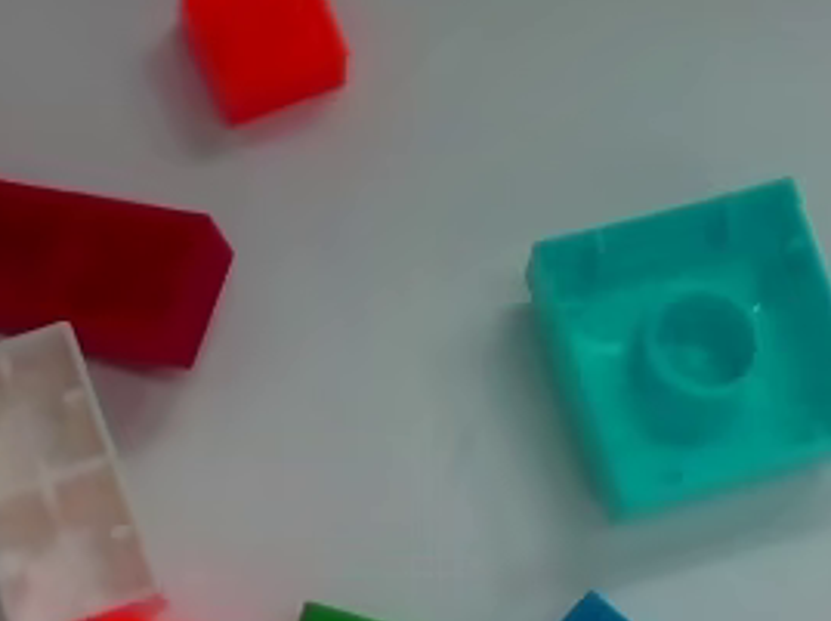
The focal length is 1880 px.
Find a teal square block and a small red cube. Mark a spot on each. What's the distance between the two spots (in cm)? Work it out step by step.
Teal square block: at (702, 350), depth ~ 21.3 cm
Small red cube: at (261, 29), depth ~ 22.0 cm
Gap across the image ~ 6.3 cm
Depth gap = 22.0 - 21.3 = 0.7 cm
Distance = sqrt(gap across the image**2 + depth gap**2) = sqrt(6.3**2 + 0.7**2) = 6.3 cm
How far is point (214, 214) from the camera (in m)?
0.22
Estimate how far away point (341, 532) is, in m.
0.21
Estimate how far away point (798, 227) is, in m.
0.21
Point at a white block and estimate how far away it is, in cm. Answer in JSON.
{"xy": [13, 400], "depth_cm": 19.9}
